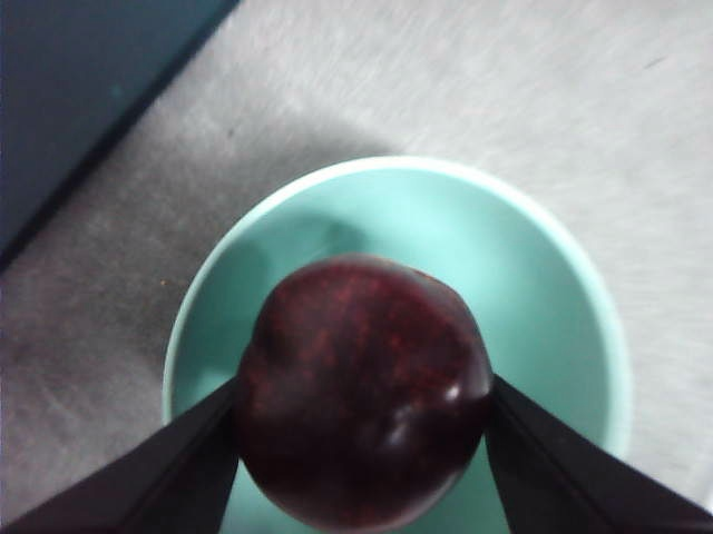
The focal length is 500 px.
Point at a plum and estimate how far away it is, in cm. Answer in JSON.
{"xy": [362, 406], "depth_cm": 9.2}
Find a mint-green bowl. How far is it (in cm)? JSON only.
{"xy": [435, 216], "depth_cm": 15.8}
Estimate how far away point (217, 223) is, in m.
0.183
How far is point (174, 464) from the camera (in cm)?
8.5
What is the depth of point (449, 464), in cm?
9.6
